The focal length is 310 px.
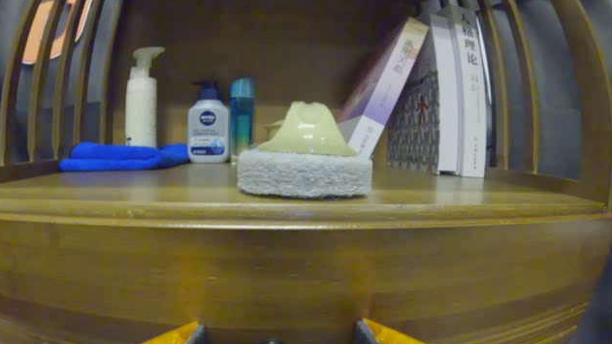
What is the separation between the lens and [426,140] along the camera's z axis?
1.230 ft

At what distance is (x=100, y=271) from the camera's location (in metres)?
0.12

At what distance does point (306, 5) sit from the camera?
463 millimetres

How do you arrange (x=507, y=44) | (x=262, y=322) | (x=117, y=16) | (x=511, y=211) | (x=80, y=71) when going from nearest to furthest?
1. (x=262, y=322)
2. (x=511, y=211)
3. (x=507, y=44)
4. (x=80, y=71)
5. (x=117, y=16)

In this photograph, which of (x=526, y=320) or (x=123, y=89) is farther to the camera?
(x=123, y=89)

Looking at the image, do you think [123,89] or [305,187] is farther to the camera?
[123,89]

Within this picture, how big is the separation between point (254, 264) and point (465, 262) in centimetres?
10.8

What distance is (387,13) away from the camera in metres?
0.48

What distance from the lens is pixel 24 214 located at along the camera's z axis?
0.366ft

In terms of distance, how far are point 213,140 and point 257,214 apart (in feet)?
1.07

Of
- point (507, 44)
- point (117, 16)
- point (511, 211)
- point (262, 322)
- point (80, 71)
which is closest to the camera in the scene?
point (262, 322)

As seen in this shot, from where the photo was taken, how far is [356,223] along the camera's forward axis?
136 mm

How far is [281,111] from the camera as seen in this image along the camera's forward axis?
478mm

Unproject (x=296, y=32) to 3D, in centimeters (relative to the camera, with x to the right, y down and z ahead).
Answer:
(-1.0, -26.6, 46.7)

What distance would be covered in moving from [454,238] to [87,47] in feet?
1.59

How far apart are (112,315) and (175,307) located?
0.122 ft

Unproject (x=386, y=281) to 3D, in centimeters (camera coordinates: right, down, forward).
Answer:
(3.9, 5.8, 13.7)

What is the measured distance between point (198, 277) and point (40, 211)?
0.09 meters

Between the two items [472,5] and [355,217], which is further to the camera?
[472,5]

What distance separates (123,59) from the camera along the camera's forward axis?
16.92 inches

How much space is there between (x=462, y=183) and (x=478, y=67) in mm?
201

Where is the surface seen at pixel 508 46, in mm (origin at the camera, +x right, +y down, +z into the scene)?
(247, -183, 284)

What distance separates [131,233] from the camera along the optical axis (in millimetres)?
118
